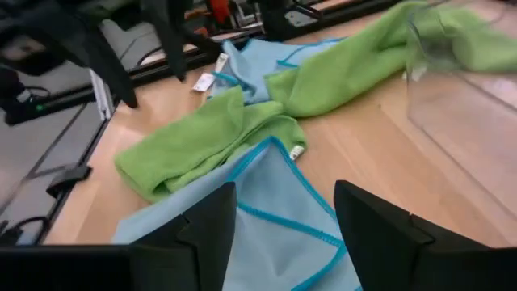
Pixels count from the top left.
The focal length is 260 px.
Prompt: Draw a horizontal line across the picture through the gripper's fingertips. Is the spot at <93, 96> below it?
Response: no

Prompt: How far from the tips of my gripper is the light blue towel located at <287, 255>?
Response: 12.1 centimetres

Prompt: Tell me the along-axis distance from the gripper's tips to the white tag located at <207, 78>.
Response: 40.5 centimetres

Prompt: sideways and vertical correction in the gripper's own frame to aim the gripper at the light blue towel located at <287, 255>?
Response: 1.2 centimetres to the right / 9.9 centimetres down

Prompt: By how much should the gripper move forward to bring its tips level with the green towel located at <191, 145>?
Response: 20.5 centimetres

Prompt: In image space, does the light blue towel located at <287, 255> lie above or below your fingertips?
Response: below

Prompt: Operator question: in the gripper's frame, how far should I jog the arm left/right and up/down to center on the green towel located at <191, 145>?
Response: 9.6 centimetres to the left / 5.6 centimetres down

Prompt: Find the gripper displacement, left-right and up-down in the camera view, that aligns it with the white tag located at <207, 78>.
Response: 11.0 centimetres to the left / 0.6 centimetres up

